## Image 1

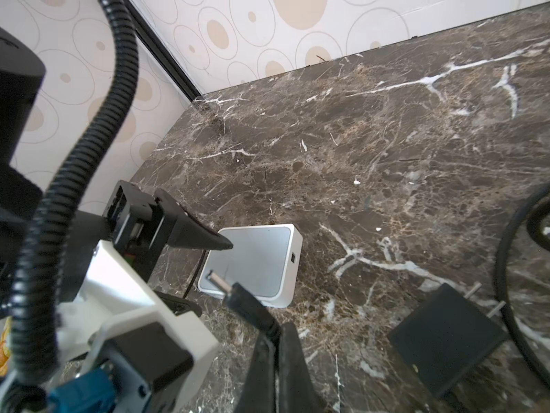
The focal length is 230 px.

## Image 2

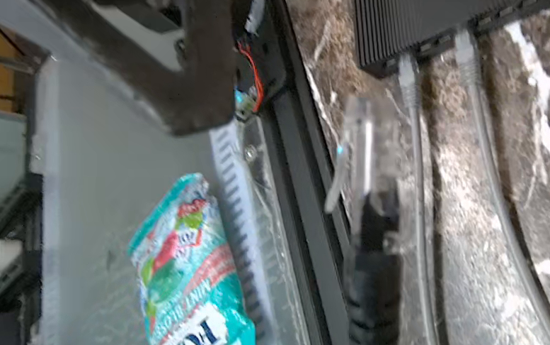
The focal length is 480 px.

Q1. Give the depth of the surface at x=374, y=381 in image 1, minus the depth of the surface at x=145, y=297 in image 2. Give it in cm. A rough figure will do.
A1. -31 cm.

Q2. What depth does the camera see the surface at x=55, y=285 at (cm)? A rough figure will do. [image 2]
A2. 70 cm.

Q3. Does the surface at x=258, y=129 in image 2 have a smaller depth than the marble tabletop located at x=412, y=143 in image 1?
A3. No.

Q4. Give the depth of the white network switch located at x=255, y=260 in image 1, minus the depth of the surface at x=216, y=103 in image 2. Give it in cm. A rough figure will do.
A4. 12 cm.

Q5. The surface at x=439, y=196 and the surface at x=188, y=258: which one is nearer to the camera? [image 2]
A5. The surface at x=439, y=196.

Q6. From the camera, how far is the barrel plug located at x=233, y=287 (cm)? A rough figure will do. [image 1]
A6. 8 cm.

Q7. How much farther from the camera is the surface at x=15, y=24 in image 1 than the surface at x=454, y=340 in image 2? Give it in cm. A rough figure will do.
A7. 18 cm.

